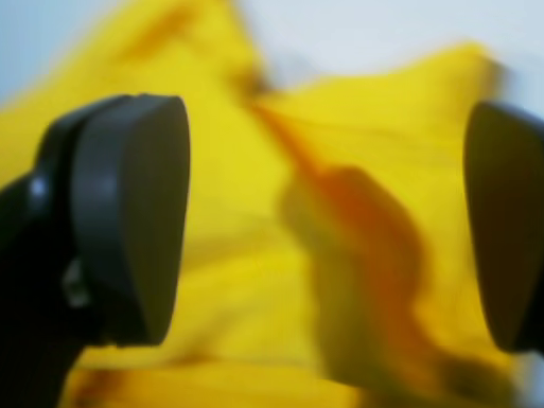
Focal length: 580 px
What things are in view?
Yellow cloth-like material, two dark gripper fingers, pale background surface

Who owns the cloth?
I can't tell who owns it from the photo.

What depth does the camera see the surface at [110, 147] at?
Its depth is about 0.082m.

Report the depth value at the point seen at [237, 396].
Estimated at 0.237m.

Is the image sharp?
No, the image is quite blurry, with little fine detail visible.

